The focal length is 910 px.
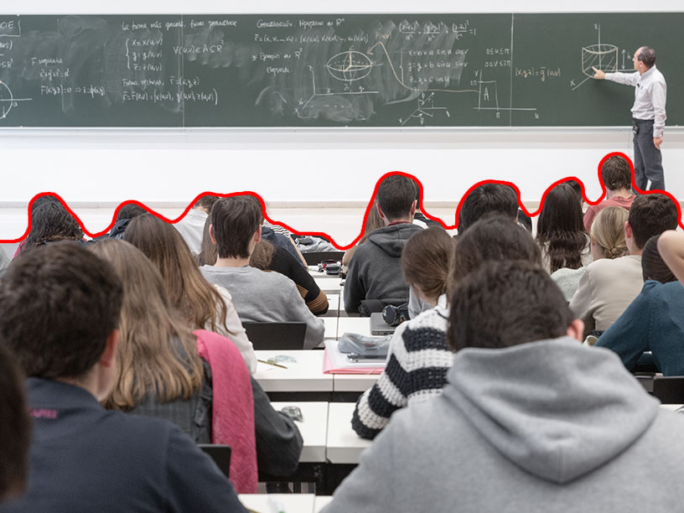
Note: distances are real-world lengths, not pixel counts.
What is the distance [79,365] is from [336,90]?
7815 millimetres

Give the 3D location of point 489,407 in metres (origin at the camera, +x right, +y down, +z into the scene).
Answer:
(0.18, 0.18, 1.08)

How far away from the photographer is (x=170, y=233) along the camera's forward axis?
8.79 ft

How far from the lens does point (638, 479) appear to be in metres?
1.08

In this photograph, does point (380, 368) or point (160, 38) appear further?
point (160, 38)

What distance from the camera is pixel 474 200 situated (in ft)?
13.3

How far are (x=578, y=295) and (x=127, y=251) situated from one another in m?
2.06

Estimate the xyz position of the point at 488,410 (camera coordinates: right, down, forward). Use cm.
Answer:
(17, 18, 109)

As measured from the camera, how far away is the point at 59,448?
1.25m

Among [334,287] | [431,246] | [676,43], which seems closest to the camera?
[431,246]

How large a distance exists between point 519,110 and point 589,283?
18.9 feet

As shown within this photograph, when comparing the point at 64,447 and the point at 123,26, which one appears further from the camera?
the point at 123,26

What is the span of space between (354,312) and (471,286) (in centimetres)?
282

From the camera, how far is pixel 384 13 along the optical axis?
8.82 meters

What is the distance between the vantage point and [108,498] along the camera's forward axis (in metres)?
1.27

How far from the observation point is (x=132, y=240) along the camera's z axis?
2.67m

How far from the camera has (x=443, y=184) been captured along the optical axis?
9.14m

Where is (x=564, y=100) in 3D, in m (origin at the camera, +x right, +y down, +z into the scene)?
(2.17, -1.52, 8.86)

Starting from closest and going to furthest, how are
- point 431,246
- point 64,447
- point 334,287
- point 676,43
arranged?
point 64,447 < point 431,246 < point 334,287 < point 676,43

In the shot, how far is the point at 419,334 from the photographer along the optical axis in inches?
79.2

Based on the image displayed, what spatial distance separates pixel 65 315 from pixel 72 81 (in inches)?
318

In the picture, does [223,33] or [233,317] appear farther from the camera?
[223,33]

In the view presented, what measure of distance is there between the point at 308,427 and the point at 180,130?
7.01 m
